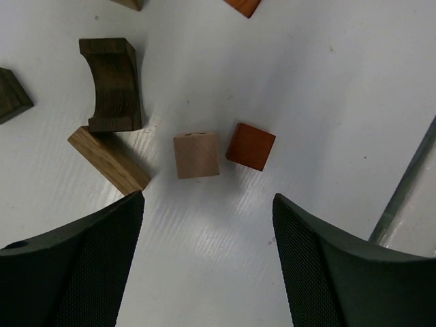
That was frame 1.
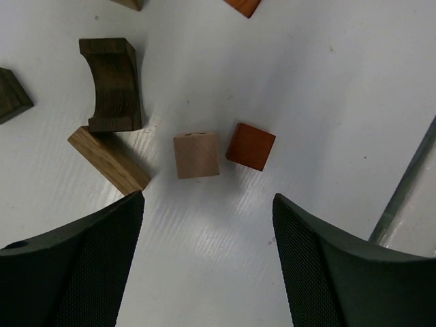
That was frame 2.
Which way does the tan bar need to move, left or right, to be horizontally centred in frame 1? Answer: right
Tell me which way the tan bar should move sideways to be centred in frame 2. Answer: right
